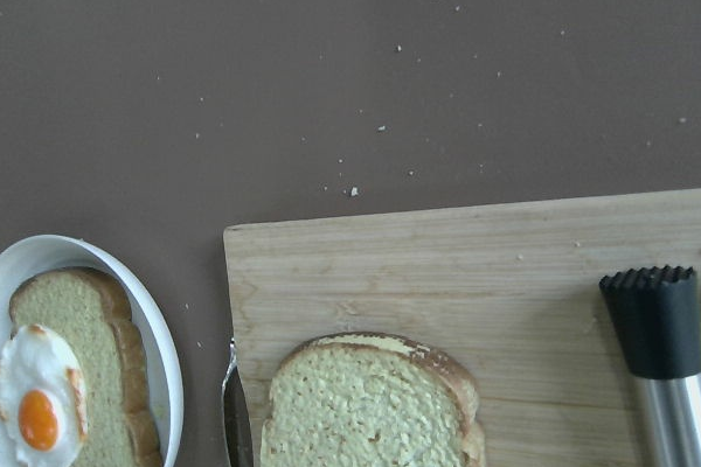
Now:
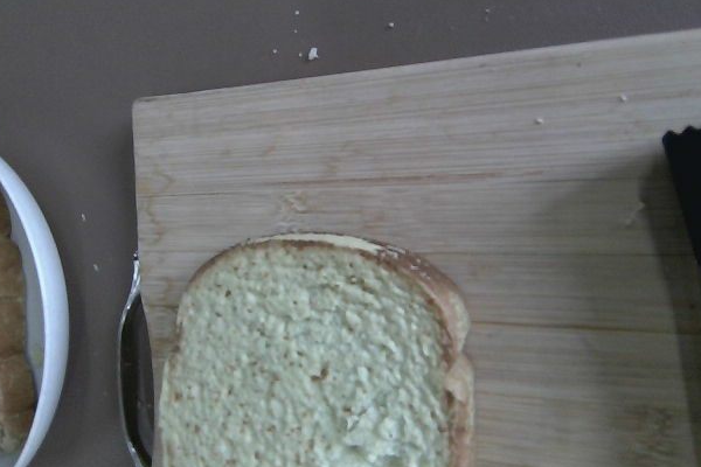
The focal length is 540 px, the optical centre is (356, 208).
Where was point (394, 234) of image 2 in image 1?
[422, 333]
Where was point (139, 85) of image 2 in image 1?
[224, 209]
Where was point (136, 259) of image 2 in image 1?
[232, 343]
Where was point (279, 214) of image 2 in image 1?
[337, 315]
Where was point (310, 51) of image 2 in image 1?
[352, 190]
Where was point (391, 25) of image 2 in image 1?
[411, 173]
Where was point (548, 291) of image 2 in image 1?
[533, 377]
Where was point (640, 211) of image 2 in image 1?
[594, 324]
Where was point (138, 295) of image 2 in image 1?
[235, 369]
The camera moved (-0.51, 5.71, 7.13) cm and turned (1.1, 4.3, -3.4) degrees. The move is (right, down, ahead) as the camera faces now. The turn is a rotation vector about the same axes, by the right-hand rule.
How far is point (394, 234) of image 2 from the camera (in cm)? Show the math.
Same point in image 1: (422, 333)
Lens distortion: small
Without the rotation = (422, 333) rotated by (-1.1, -4.3, 3.4) degrees = (374, 346)
Shift in y = 346 - 234 = 112 px
Pixels from centre = 346 - 208 = 138 px
Depth = (focal length · move down - pixels from centre · move ahead) / shift = (540 · 5.71 - 138 · 7.13) / 112 = (3083.4 - 983.94) / 112 = 2099.46 / 112 = 18.7 cm
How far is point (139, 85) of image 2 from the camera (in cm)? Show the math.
Same point in image 1: (224, 209)
Lens distortion: small
Without the rotation = (224, 209) rotated by (-1.1, -4.3, 3.4) degrees = (180, 210)
Shift in y = 210 - 85 = 125 px
Pixels from centre = 210 - 208 = 2 px
Depth = (focal length · move down - pixels from centre · move ahead) / shift = (540 · 5.71 - 2 · 7.13) / 125 = (3083.4 - 14.26) / 125 = 3069.14 / 125 = 24.6 cm
